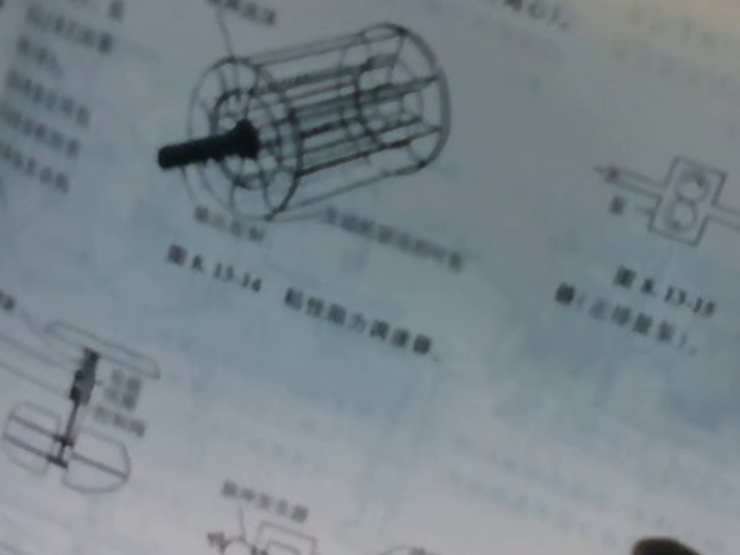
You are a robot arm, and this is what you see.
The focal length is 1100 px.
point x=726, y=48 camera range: 14 centimeters.
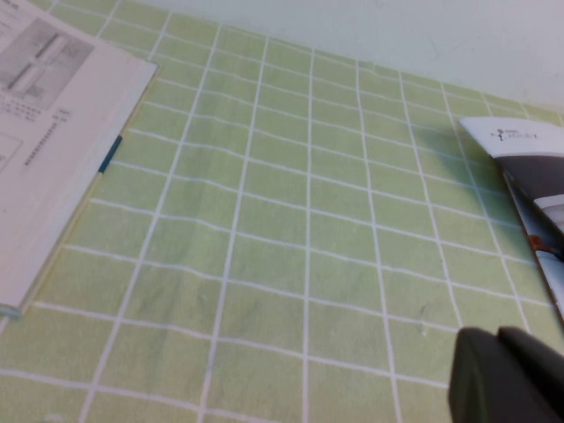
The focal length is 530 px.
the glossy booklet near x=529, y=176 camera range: 42 centimeters.
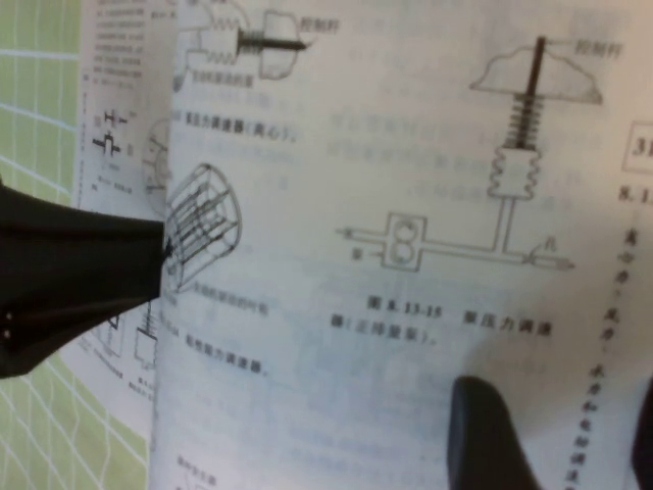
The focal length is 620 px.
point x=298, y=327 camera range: 14 centimeters.
